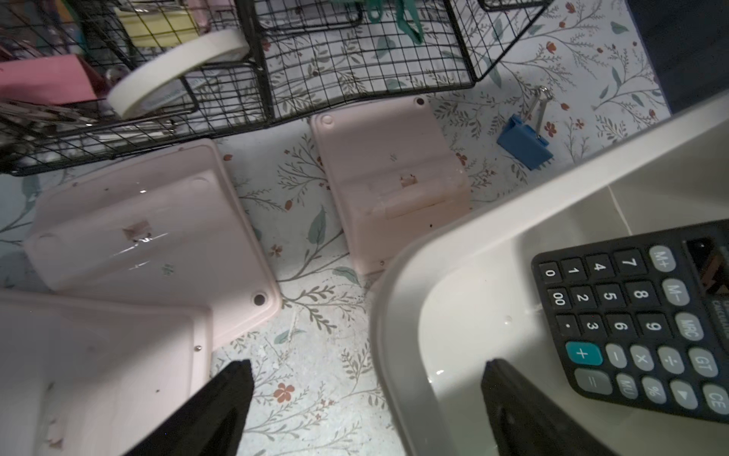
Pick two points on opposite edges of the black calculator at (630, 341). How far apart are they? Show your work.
Real size ≈ 11.7 cm
Edge pixels: (630, 236), (630, 406)
Size in the image = 406 - 236 = 170 px
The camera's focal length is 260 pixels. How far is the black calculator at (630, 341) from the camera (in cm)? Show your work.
Depth = focal length * real size / size in the image = 260 * 11.7 / 170 = 17.9 cm
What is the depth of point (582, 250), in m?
0.20
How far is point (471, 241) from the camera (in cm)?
8.6
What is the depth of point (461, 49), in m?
0.28
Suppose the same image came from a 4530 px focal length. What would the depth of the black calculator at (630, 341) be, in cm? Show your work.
Depth = focal length * real size / size in the image = 4530 * 11.7 / 170 = 311.8 cm
